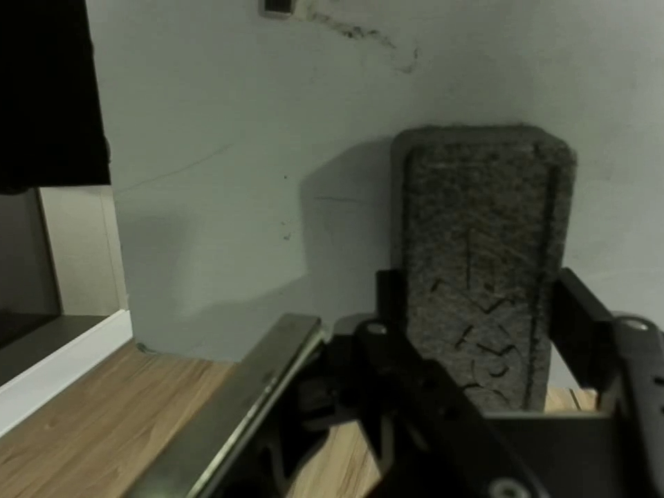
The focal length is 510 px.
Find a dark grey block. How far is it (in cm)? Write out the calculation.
Pixel: (489, 175)
Edges: (405, 269), (559, 267)
Size in the image = √((559 - 405)² + (269 - 267)²) = 154 px
Physical size ≈ 4.7 cm
Distance = focal length × physical size / size in the image = 510 × 4.7 / 154 = 15.6 cm
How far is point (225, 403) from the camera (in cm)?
9.6
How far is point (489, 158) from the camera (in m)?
0.145
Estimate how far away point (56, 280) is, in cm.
136.1
